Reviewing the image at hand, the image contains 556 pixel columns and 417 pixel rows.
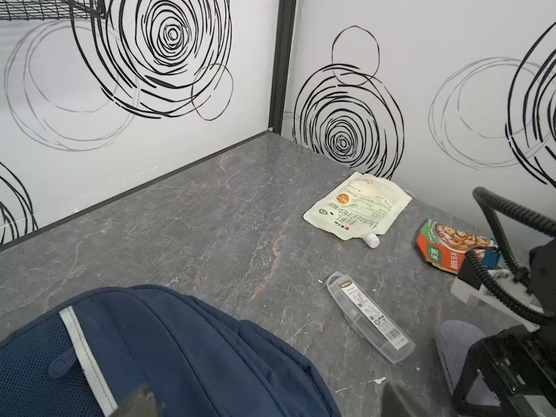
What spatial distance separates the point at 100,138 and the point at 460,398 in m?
0.64

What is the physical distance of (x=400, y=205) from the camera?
0.64 metres

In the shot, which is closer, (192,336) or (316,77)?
(192,336)

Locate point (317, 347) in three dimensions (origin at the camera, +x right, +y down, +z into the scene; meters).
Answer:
(0.050, 0.167, 0.404)

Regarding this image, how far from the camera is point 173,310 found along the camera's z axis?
25.5cm

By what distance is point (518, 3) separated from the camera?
0.54 metres

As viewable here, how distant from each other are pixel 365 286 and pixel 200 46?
0.54 m

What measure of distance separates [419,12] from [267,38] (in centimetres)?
34.3

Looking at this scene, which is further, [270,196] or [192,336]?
[270,196]

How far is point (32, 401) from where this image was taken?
0.20 meters

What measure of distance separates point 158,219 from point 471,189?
635 mm

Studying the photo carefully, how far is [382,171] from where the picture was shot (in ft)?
2.60

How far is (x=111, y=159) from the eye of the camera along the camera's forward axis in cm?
59.9

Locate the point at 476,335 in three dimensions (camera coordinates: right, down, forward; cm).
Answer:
(25.1, 15.1, 40.4)

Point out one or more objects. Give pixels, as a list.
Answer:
- clear plastic case [369, 317]

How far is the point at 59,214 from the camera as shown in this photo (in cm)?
55.8

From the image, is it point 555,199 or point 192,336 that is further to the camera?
point 555,199

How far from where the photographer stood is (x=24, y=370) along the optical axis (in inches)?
8.55
